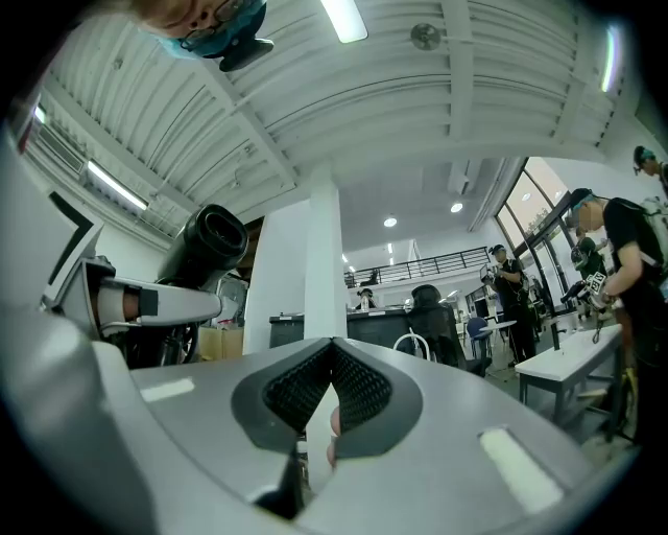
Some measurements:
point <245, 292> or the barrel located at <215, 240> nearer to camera The barrel located at <215, 240>, I think.
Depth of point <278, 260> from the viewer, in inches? It's about 68.8 inches away.
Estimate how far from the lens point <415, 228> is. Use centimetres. I'd estimate 607.9 centimetres.
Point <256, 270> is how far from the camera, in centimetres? 168.2 centimetres or so.
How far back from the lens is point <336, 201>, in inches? Approximately 59.2 inches.
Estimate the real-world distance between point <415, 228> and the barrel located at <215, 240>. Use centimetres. Close to 707.0 centimetres.
